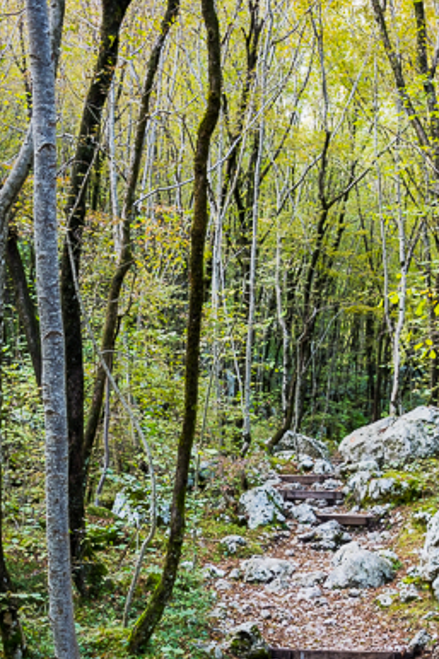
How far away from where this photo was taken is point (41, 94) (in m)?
4.21

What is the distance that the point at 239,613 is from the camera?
25.7 feet

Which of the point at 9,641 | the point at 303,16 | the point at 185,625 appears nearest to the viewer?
the point at 9,641

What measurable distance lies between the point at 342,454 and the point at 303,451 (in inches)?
126

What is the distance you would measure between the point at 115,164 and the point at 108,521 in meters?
5.52

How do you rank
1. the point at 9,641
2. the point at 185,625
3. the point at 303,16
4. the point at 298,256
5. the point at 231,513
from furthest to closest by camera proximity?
the point at 298,256 → the point at 303,16 → the point at 231,513 → the point at 185,625 → the point at 9,641

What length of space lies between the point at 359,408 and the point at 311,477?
17.5m

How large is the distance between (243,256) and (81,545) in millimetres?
16536

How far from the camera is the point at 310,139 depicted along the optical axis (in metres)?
23.3

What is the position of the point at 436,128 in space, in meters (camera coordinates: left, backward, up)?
(-3.38, -11.27, 3.07)

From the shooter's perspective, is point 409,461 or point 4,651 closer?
point 4,651

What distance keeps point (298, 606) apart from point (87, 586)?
254 centimetres

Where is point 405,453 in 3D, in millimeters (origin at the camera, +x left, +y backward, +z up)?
(-3932, -14638, -2624)

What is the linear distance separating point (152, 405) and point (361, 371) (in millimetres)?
26714

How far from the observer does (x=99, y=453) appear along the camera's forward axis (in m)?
13.6

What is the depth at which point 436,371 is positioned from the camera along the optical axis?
52.4ft

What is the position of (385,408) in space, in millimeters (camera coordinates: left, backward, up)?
(-8049, -33963, -3890)

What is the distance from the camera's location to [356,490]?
13657mm

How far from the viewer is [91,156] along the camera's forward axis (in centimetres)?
737

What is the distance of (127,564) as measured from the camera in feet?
28.1

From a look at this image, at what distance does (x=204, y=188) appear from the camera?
6230mm

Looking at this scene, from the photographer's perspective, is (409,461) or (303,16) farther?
(303,16)

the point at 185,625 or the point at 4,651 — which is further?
the point at 185,625
